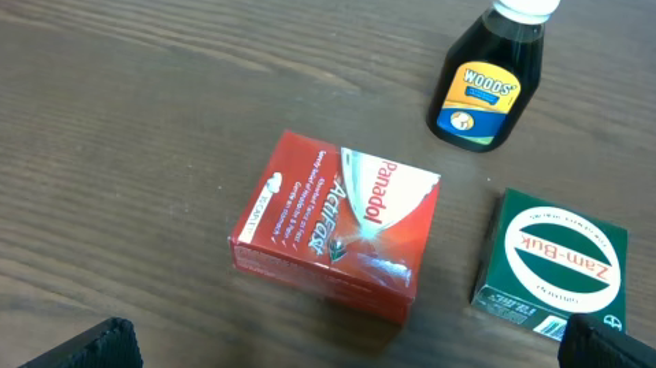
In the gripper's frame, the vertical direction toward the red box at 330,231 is down.
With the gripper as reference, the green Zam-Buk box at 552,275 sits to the right.
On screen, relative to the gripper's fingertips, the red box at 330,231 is higher.
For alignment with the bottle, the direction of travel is right.
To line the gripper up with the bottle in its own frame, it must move 0.7 inches up.
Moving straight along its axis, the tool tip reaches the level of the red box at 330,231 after 4.1 inches.
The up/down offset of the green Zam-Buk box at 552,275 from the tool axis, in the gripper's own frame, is 2.3 inches down.
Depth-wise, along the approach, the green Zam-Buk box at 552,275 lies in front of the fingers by 3.8 inches.
